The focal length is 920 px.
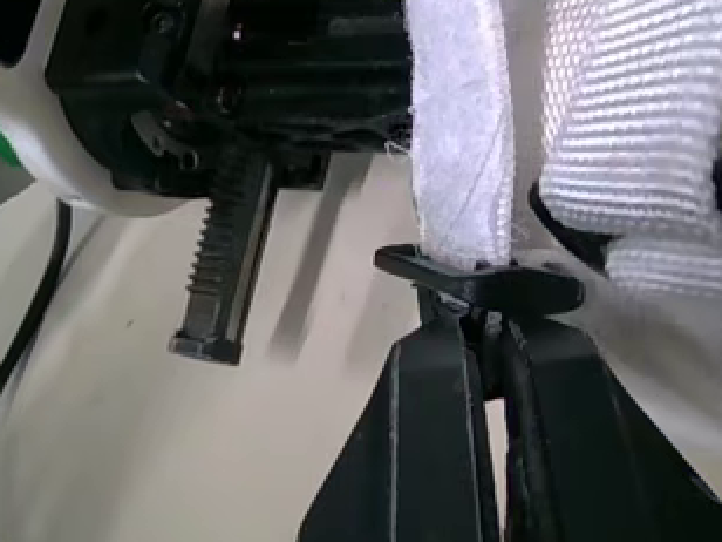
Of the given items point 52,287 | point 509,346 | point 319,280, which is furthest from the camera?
point 52,287

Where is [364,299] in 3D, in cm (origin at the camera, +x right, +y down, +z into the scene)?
(0.1, 0.7, 21.0)

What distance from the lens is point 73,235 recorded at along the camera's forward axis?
0.34m

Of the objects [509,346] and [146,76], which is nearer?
[509,346]

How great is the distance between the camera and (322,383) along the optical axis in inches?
8.27

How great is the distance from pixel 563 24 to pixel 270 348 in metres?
0.15

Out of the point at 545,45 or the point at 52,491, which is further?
the point at 52,491

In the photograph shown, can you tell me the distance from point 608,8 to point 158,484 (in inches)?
7.64

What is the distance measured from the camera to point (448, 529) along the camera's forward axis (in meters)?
0.07

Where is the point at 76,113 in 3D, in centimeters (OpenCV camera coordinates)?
(-5.5, -3.0, 18.0)

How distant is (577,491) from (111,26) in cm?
13.7

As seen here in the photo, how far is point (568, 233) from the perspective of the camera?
9.4 cm

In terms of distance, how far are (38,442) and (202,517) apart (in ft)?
0.32

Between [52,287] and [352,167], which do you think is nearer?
[352,167]

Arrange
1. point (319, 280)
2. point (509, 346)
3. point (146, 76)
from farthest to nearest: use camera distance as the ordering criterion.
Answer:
point (319, 280) > point (146, 76) > point (509, 346)

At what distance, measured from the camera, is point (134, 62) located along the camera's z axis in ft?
0.55

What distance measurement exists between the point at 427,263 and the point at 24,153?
0.11 meters

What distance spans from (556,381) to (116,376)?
0.723ft

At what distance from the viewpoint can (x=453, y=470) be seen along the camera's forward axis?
2.72 inches

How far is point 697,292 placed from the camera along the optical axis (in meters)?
0.08

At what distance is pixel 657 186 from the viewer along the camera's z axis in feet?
0.25

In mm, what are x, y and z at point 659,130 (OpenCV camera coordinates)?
(25, -12, 75)

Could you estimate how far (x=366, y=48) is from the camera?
0.543 ft
